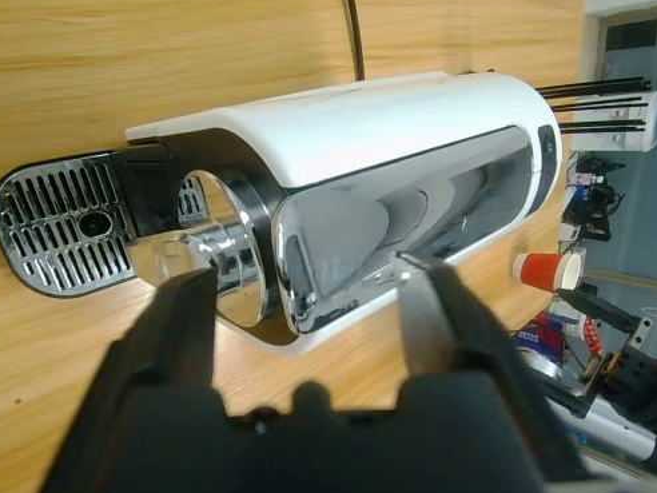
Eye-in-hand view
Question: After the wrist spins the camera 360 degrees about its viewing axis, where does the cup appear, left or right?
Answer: right

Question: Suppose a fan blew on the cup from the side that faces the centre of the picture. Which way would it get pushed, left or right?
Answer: right

